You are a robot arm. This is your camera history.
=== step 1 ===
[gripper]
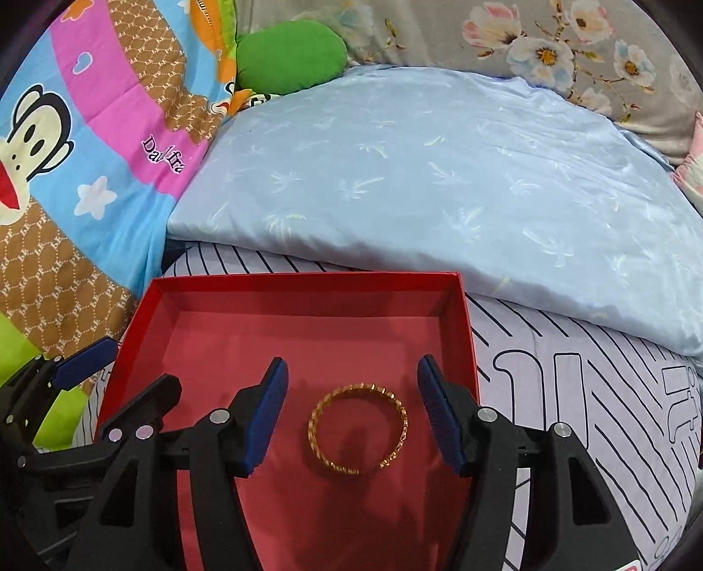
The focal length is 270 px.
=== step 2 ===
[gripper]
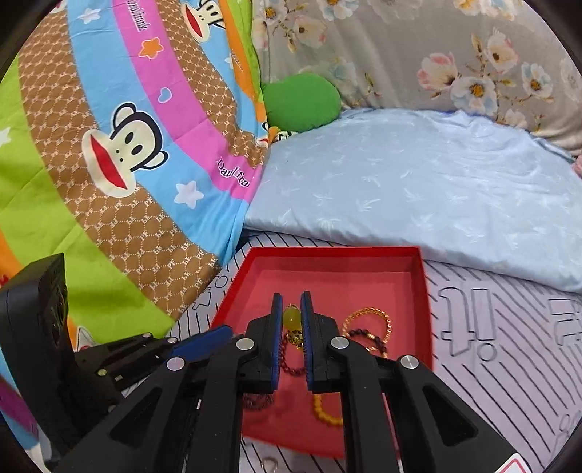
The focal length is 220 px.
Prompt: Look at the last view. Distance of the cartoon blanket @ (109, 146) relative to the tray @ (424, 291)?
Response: around 22.6 inches

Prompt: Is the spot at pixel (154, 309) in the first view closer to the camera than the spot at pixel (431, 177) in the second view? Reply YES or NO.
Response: YES

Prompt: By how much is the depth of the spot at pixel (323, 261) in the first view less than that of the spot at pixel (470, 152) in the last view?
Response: 8.6 inches

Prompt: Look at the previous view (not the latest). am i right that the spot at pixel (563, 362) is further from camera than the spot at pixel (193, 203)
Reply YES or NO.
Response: NO

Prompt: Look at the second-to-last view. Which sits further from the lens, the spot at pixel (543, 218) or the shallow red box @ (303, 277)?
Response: the spot at pixel (543, 218)

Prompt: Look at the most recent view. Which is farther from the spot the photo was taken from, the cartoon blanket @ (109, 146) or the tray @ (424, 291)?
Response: the cartoon blanket

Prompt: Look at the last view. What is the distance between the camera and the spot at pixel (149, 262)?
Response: around 14.0 inches

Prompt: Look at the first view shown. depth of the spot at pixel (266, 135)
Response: around 14.4 inches

